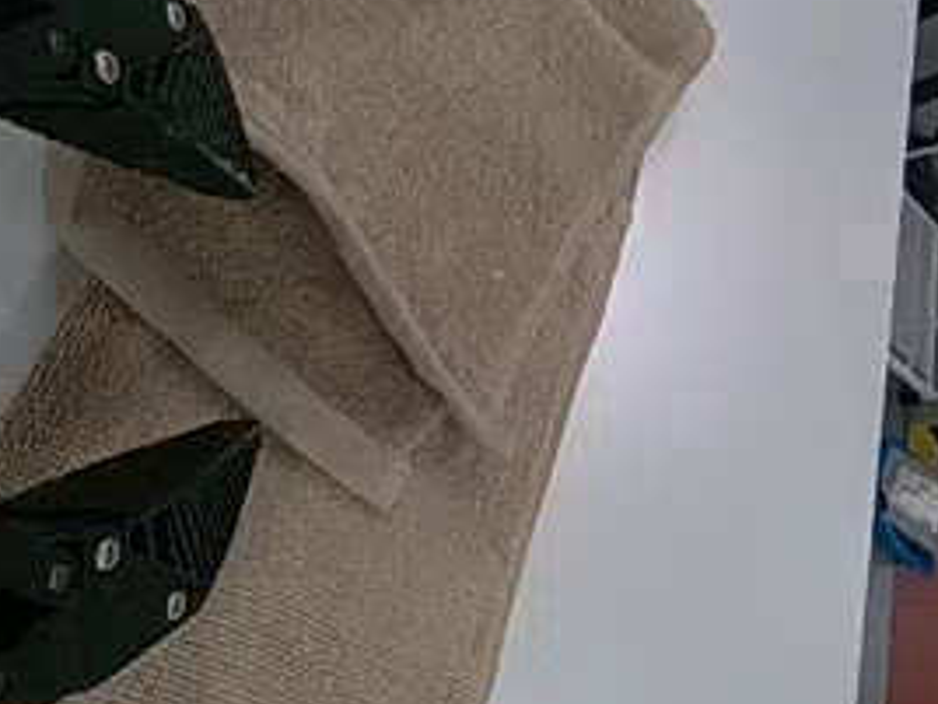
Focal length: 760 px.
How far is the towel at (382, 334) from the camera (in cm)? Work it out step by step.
True size ≈ 17.4 cm
Opposite edges: (63, 225), (569, 399)
Apparent size = √((569 − 63)² + (399 − 225)²) = 535 px
Distance = focal length × true size ÷ apparent size = 760 × 17.4 ÷ 535 = 24.7 cm
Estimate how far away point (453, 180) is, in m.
0.263
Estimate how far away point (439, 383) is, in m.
0.240
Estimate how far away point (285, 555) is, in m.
0.216
